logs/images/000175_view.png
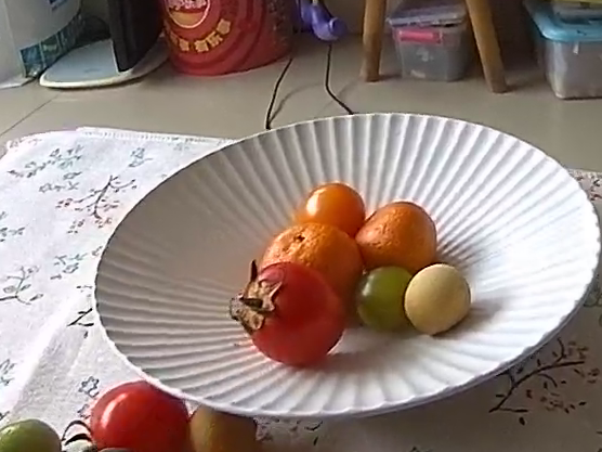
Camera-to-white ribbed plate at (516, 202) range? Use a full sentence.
Looking through the camera, the white ribbed plate at (516, 202) is about 14.2 inches away.

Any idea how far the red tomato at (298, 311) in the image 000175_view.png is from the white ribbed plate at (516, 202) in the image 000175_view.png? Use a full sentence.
In the real scene, the red tomato at (298, 311) in the image 000175_view.png and the white ribbed plate at (516, 202) in the image 000175_view.png are separated by 4.9 inches, point to point.

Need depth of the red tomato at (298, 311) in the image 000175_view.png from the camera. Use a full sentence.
From where the picture was taken, the red tomato at (298, 311) in the image 000175_view.png is about 11.3 inches away.

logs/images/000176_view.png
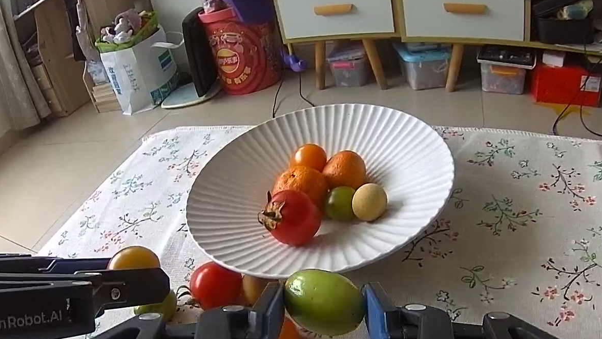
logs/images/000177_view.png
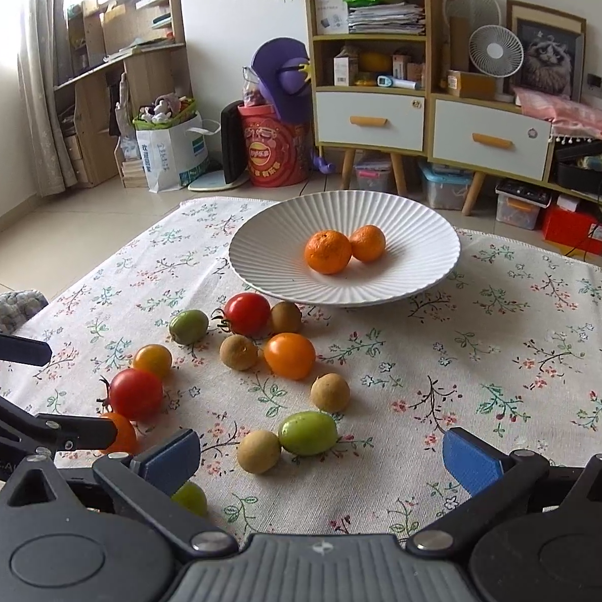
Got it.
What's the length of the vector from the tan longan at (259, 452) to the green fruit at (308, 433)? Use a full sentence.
The estimated distance from the green fruit at (308, 433) to the tan longan at (259, 452) is 1.2 inches.

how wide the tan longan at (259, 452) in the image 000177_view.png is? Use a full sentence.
The tan longan at (259, 452) in the image 000177_view.png is approximately 1.0 inches in width.

